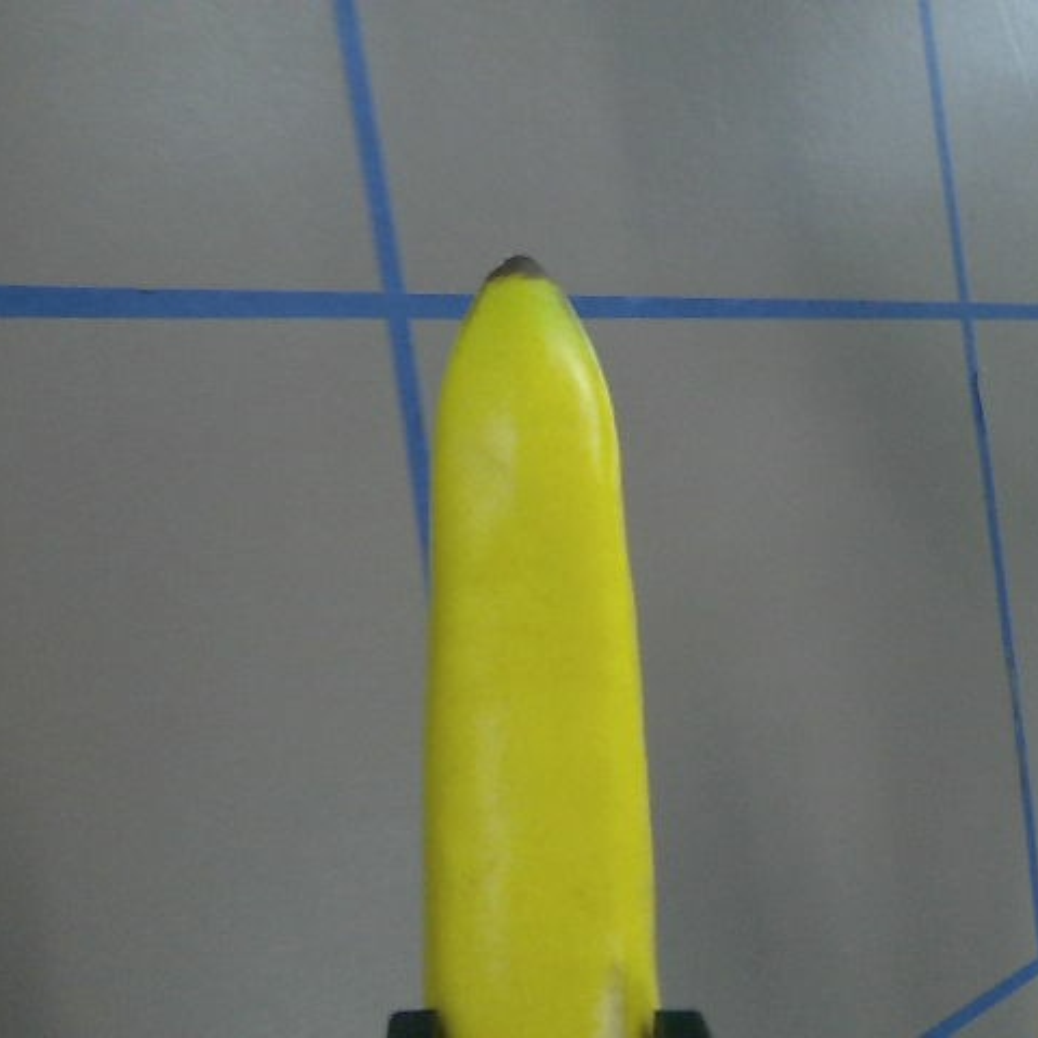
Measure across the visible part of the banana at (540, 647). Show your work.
Physical size ~ 3.6 cm
Opposite edges: (431, 647), (636, 647)
Size in pixels = 636 - 431 = 205 px
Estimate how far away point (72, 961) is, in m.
0.32
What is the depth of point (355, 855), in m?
0.37
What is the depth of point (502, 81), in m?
0.42
